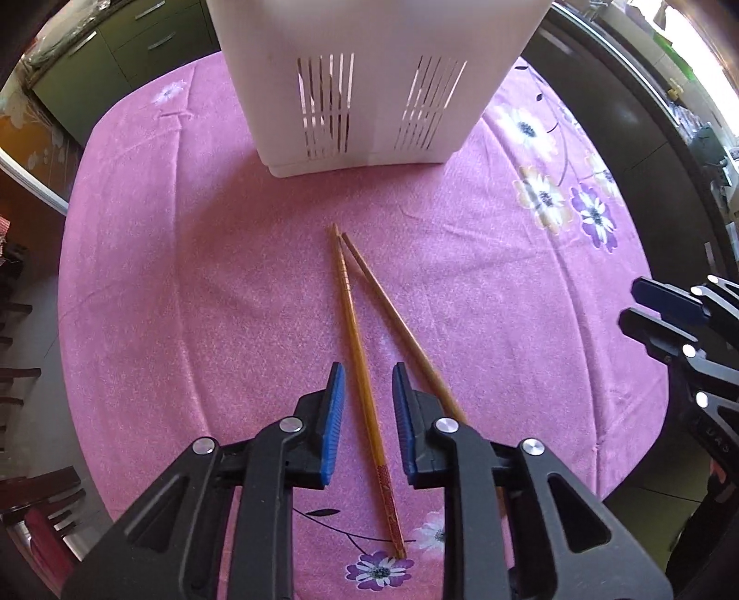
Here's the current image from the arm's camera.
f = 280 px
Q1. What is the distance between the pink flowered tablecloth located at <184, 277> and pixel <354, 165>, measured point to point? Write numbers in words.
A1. thirteen centimetres

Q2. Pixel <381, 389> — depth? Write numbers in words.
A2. sixteen centimetres

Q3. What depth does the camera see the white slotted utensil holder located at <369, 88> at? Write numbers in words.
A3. eleven centimetres

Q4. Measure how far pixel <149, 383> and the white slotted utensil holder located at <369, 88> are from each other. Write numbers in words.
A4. twenty-one centimetres

